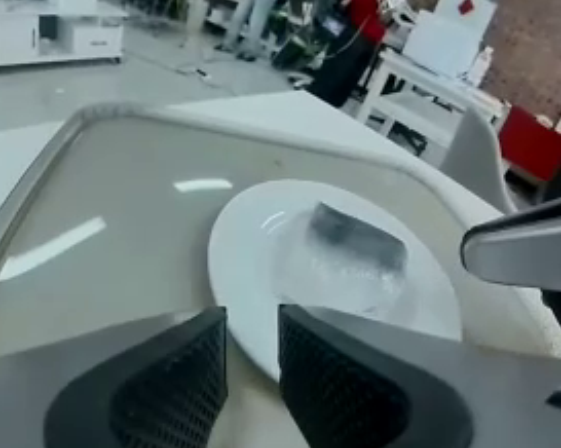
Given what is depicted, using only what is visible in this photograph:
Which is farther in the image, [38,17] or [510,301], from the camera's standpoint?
[38,17]

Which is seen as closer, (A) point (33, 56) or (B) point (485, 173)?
(B) point (485, 173)

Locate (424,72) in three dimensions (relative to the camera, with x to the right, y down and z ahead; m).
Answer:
(0.697, -0.682, 1.293)

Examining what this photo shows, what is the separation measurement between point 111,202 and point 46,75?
224.1 centimetres

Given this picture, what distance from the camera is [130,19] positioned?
310.1 centimetres

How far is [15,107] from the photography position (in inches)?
49.91

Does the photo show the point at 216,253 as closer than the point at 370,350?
No

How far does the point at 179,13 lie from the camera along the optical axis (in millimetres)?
3501

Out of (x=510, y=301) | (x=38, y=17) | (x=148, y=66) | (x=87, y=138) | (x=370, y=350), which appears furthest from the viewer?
(x=148, y=66)

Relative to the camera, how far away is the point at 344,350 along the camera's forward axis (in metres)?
0.079

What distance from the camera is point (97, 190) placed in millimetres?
167

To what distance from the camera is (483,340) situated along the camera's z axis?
0.191 m

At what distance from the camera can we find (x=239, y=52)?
120.66 inches

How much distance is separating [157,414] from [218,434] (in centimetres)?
4.3

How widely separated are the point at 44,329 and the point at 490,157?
3.015 ft

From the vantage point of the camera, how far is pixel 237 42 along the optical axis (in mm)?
3071

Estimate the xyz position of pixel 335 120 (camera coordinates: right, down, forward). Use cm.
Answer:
(7.8, -13.9, 40.6)

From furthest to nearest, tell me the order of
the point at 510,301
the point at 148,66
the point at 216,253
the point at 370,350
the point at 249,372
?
the point at 148,66 → the point at 510,301 → the point at 216,253 → the point at 249,372 → the point at 370,350

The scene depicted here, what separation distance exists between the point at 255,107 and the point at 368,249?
25.1 cm

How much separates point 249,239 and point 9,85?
2.176m

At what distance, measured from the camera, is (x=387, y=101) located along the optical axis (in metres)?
1.452

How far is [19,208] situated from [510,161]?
3599 mm

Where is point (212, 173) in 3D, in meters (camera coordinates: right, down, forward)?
(-0.049, -0.036, 0.221)
